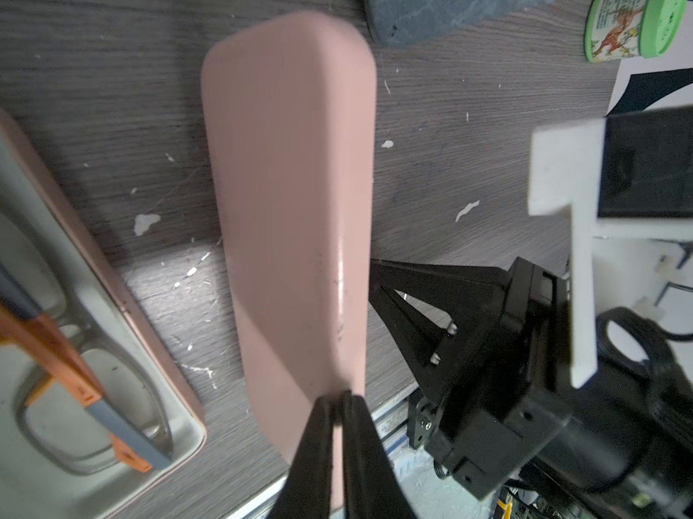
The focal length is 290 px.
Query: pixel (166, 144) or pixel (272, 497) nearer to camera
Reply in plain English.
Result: That's pixel (166, 144).
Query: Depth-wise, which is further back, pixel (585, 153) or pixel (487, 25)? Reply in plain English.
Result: That's pixel (487, 25).
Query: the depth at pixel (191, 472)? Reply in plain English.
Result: About 16.6 cm.
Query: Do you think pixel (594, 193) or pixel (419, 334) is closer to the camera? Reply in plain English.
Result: Pixel (594, 193) is closer to the camera.
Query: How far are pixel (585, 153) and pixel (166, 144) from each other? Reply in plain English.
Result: ~14.9 cm
